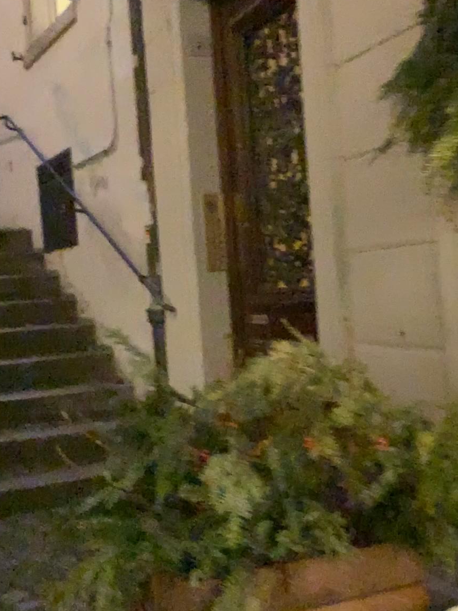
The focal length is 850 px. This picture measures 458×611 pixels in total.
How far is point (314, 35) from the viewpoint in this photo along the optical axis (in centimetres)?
246

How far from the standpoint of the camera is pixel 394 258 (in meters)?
2.21

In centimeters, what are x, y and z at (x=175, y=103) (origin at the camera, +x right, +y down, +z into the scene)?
(-23, -89, 372)

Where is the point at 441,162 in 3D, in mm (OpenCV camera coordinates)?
(410, -274, 1623)

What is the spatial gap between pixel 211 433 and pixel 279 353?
202mm

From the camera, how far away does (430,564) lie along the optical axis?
6.15 feet

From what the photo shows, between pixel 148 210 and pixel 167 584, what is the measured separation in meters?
2.52

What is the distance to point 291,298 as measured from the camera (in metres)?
3.28

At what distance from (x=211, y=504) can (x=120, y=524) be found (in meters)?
0.23

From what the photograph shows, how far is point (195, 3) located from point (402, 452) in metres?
2.52

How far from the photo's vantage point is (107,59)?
4.43m

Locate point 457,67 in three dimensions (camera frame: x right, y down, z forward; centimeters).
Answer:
(43, -45, 158)

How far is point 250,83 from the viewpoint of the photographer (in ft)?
10.8

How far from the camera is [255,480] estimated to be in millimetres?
1569

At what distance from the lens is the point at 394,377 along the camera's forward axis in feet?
7.42

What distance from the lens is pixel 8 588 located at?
2.90 meters

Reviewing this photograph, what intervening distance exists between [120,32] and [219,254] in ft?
4.29
